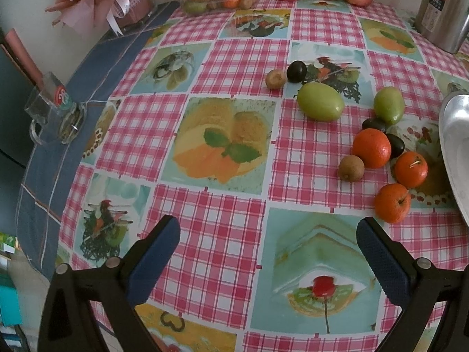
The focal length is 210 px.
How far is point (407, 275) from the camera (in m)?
0.056
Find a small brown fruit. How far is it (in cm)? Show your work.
Pixel: (352, 167)
Opposite edges: (351, 155), (351, 182)
Span in the image = 182 − 155 = 27 px
Actual span ≈ 2.5 cm
Depth = focal length × actual span ÷ span in the image = 210 × 2.5 ÷ 27 = 19.4 cm
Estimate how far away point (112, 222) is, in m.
0.194
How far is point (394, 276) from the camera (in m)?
0.063
